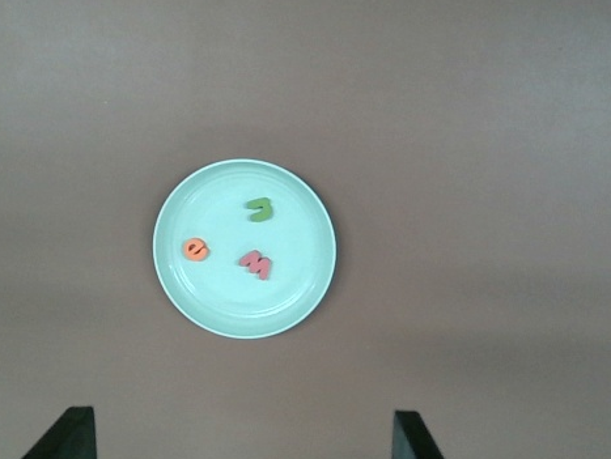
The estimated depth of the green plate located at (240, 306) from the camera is 57.6 cm.
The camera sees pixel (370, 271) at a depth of 57.2 cm.
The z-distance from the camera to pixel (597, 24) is 52.4 cm.
